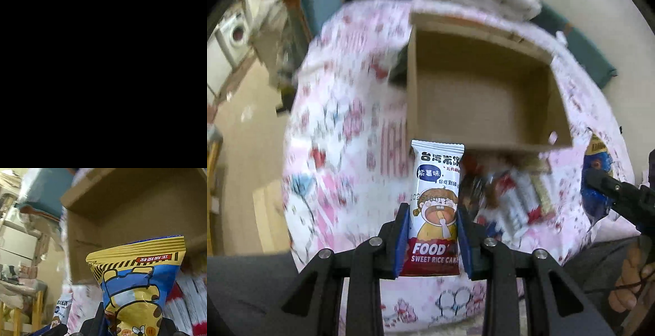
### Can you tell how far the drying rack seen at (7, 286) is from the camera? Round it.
4 feet

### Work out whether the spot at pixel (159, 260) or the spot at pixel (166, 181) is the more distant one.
the spot at pixel (166, 181)

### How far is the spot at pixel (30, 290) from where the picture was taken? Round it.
5 feet

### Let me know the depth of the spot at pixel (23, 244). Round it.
9 feet

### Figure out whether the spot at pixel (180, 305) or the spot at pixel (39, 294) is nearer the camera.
the spot at pixel (180, 305)

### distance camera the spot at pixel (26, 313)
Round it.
5 feet

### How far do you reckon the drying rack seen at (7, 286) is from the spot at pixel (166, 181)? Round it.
5 feet

